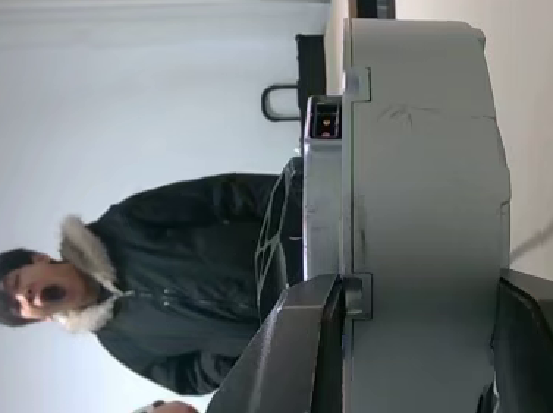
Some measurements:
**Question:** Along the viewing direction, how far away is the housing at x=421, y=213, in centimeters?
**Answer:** About 9.0 cm.

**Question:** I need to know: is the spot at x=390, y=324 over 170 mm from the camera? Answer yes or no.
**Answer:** No.

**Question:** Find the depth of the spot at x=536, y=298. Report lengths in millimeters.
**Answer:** About 77 mm.

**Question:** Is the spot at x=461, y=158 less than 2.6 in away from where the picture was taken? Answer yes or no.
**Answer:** No.

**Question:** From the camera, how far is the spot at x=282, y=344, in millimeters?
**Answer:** About 73 mm.

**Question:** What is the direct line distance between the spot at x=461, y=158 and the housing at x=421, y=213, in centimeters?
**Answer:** About 1.2 cm.

